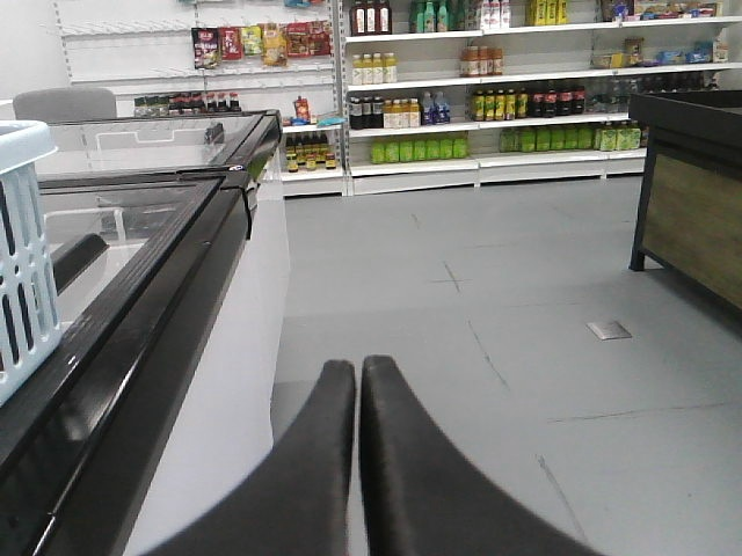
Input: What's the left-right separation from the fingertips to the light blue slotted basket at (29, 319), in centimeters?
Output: left by 20.1
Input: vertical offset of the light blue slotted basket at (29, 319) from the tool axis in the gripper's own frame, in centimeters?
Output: down by 10.0
